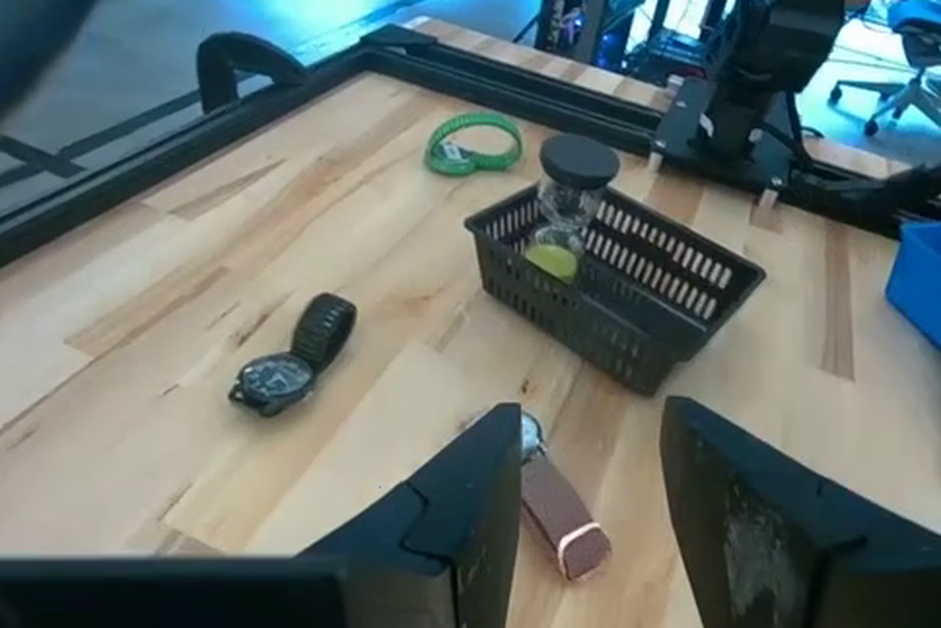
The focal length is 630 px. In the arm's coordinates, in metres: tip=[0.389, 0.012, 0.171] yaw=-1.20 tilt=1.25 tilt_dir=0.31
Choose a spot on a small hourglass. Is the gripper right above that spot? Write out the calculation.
Small hourglass: pixel (578, 160)
Where the gripper would land: below the picture
Gap right in the picture ≈ 0.022 m
Gap up in the picture ≈ 0.258 m
Picture right, in the arm's axes = (cos(yaw), sin(yaw)) = (cos(-1.20), sin(-1.20)) = (0.362, -0.932)
Picture up, in the arm's axes = (-sin(yaw), cos(yaw)) = (0.932, 0.362)
Move = gap right × picture right + gap up × picture up = 0.022 × (0.362, -0.932) + 0.258 × (0.932, 0.362) = (0.248, 0.073) m
New position = tip + move = (0.389, 0.012) + (0.248, 0.073) = (0.637, 0.085) m
Distance to move = √(0.248² + 0.073²) = 0.259 m
Lined up (within 0.02 m)? 0.259 ≥ 0.02, so no
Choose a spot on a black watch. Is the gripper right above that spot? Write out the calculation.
Black watch: pixel (275, 380)
Where the gripper would land: below the picture
Gap right in the picture ≈ -0.118 m
Gap up in the picture ≈ 0.150 m
Picture right, in the arm's axes = (cos(yaw), sin(yaw)) = (cos(-1.20), sin(-1.20)) = (0.362, -0.932)
Picture up, in the arm's axes = (-sin(yaw), cos(yaw)) = (0.932, 0.362)
Move = gap right × picture right + gap up × picture up = -0.118 × (0.362, -0.932) + 0.150 × (0.932, 0.362) = (0.097, 0.164) m
New position = tip + move = (0.389, 0.012) + (0.097, 0.164) = (0.486, 0.176) m
Distance to move = √(0.097² + 0.164²) = 0.191 m
Lined up (within 0.02 m)? 0.191 ≥ 0.02, so no
